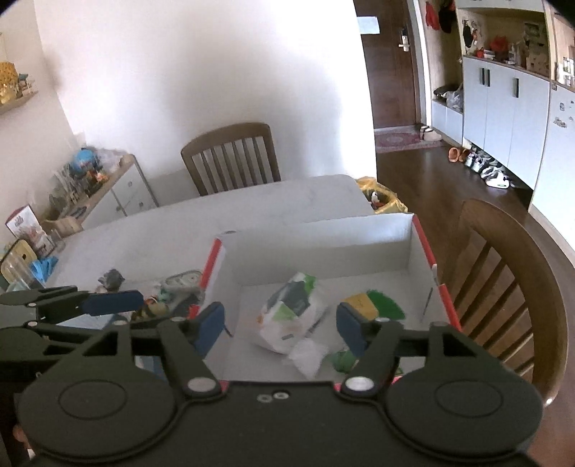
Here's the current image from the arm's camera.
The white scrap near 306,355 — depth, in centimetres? 29.2 centimetres
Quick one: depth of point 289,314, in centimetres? 29.8 centimetres
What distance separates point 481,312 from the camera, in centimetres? 85.9 centimetres
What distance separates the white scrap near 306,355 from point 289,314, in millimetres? 53 millimetres
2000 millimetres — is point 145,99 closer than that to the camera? yes
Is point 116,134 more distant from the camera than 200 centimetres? no
